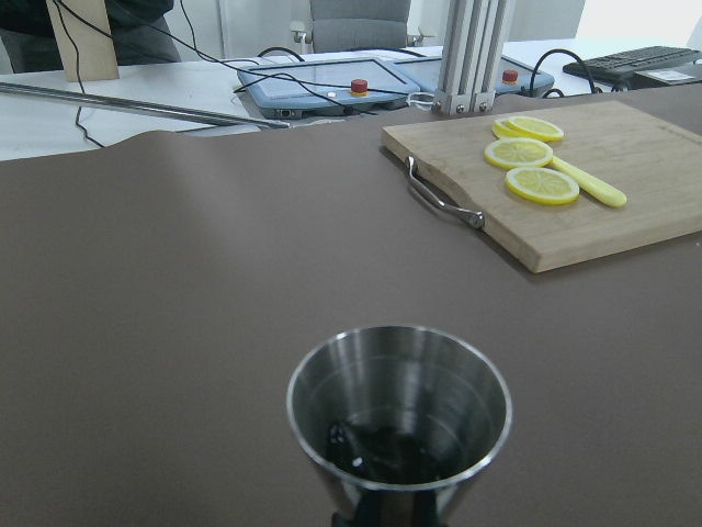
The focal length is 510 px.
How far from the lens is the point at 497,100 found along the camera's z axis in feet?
2.081

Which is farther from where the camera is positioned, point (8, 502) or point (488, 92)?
point (488, 92)

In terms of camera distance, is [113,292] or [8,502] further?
[113,292]

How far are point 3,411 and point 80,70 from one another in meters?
0.907

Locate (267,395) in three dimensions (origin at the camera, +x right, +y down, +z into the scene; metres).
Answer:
(-0.043, 0.065, 0.257)

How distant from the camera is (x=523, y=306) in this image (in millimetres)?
324

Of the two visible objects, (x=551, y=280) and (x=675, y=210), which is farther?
(x=675, y=210)

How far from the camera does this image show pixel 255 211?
40.4cm

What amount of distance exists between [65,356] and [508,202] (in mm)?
319

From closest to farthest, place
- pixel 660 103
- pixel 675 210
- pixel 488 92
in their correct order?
pixel 675 210, pixel 488 92, pixel 660 103

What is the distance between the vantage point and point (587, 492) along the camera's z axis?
22.3cm

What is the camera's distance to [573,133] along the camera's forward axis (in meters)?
0.534

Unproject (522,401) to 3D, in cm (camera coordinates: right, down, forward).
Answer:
(8.8, 6.9, 26.2)

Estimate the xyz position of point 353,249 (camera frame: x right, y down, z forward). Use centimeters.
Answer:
(0.2, -1.2, 36.7)

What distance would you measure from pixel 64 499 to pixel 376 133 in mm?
441

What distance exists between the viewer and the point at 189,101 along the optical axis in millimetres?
916

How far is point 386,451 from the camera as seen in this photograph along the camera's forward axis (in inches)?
6.87

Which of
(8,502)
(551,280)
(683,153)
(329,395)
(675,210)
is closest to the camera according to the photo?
(329,395)

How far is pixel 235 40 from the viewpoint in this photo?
2291 mm

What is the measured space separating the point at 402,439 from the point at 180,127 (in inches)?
28.04

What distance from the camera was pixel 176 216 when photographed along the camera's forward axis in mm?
391

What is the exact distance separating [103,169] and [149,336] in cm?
23.2

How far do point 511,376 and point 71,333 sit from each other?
0.244m
